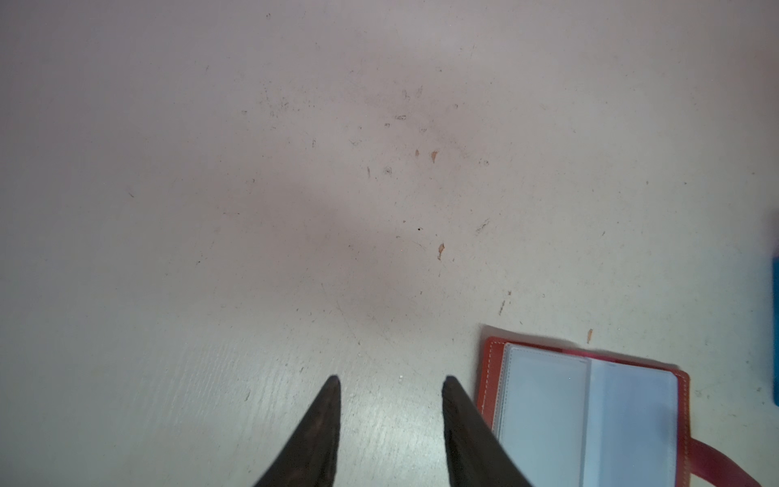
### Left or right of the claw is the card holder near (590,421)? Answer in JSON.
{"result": "right"}

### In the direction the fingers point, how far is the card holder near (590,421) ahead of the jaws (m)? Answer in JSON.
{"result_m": 0.050}

